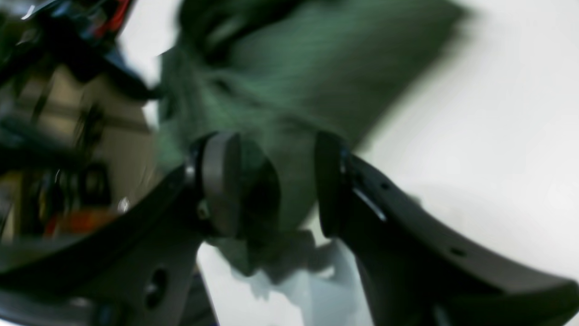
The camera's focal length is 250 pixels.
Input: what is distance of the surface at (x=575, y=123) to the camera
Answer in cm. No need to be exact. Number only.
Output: 10
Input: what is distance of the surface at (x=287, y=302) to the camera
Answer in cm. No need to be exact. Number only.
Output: 17
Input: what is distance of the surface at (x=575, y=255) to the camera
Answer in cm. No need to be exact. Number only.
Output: 10
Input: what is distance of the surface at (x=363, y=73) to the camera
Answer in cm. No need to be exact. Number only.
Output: 12
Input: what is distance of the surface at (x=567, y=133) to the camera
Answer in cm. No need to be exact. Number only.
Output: 10
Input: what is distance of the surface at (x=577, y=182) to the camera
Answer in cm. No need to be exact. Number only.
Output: 10
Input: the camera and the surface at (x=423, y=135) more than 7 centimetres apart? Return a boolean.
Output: true
